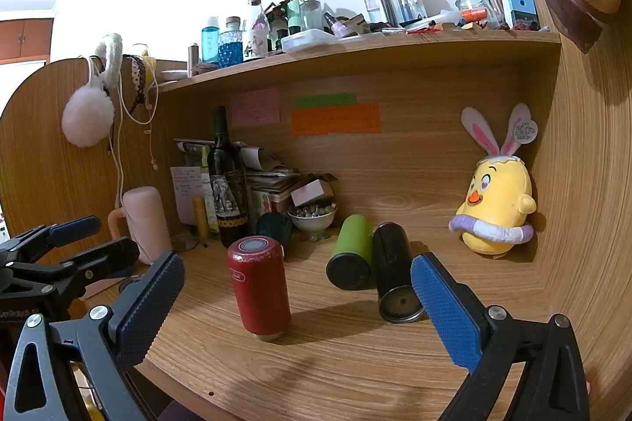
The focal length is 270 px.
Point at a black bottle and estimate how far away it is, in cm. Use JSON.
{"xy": [227, 176], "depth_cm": 52.6}
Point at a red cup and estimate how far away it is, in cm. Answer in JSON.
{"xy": [256, 265], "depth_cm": 26.2}
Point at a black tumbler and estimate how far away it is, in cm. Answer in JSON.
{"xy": [400, 306], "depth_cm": 30.0}
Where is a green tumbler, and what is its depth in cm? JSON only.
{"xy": [349, 271], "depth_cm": 37.9}
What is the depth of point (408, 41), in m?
0.30
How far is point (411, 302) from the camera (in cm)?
29.5
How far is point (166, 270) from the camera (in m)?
0.09
